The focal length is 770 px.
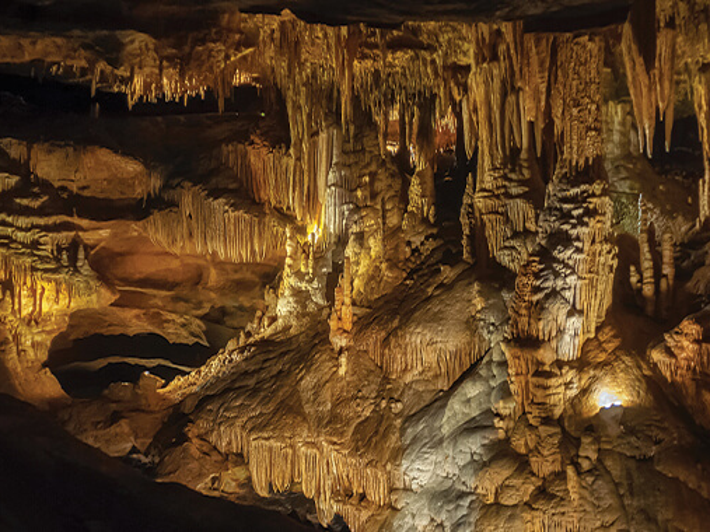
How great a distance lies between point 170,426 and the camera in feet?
41.1

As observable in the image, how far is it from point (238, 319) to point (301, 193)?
16.0 ft

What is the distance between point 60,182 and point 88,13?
5.83 m

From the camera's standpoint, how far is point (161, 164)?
14699 mm

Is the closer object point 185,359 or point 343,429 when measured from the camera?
point 343,429

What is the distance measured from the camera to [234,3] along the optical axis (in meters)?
8.92

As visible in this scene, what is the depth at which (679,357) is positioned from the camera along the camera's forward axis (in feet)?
27.5

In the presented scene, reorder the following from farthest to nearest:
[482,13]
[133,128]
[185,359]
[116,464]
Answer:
[185,359] > [133,128] > [482,13] > [116,464]

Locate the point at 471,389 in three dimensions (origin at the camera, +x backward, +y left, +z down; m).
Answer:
(-9.56, -1.44, 1.54)

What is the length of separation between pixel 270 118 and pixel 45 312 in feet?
17.7

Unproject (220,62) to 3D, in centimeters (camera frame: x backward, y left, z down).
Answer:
(-1042, 181, -274)

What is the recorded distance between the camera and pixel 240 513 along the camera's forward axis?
221 inches

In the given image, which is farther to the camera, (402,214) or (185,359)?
(185,359)

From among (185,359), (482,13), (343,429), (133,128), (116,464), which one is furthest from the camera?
(185,359)

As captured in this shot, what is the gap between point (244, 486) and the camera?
1211 centimetres

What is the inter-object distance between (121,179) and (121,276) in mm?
2468

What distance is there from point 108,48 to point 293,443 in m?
5.98

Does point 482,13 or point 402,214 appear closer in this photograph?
point 482,13

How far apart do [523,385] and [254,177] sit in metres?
7.49

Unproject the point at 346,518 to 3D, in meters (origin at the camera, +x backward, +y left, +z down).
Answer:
(-10.45, 0.11, 3.42)

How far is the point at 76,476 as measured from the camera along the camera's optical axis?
647 cm

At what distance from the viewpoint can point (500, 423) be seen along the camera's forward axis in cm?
891

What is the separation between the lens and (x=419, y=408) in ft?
34.1
